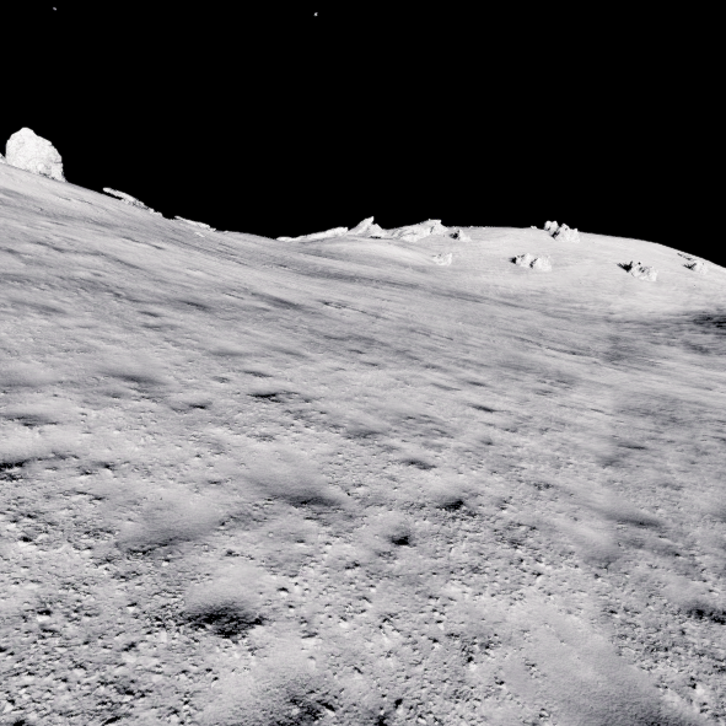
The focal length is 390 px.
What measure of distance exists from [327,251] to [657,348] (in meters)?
43.8

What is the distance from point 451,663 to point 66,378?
7.04m

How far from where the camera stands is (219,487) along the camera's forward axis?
17.0ft

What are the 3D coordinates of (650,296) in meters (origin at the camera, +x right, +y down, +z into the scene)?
(53.89, -12.45, 73.67)

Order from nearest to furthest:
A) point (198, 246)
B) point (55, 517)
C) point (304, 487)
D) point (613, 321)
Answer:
point (55, 517) < point (304, 487) < point (198, 246) < point (613, 321)

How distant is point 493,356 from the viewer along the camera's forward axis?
16147 mm

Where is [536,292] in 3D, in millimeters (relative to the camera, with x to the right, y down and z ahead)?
(29058, -11760, 65889)

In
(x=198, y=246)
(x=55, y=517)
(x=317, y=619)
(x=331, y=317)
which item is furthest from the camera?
(x=198, y=246)

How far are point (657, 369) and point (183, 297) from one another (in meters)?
24.4

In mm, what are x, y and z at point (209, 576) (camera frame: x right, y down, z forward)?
(-1518, 2112, 3902)

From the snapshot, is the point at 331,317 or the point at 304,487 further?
the point at 331,317

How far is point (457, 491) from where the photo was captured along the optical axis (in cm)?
645

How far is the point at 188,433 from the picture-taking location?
20.1 feet

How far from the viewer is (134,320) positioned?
10.0 meters

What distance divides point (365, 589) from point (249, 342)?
25.5 ft

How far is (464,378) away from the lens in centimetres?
1241

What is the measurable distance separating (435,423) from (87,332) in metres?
7.95

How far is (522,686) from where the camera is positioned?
142 inches

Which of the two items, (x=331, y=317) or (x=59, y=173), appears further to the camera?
(x=59, y=173)

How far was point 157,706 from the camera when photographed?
282 cm

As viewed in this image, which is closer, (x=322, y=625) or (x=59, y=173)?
(x=322, y=625)

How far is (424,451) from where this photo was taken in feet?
24.5

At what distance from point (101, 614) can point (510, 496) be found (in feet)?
19.0
